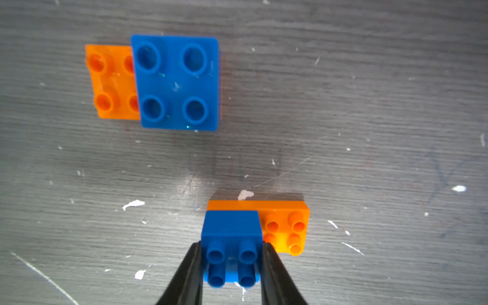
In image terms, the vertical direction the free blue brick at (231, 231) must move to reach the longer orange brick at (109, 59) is up.
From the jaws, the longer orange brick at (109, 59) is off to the left as seen in the photo.
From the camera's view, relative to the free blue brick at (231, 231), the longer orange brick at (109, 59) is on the left.
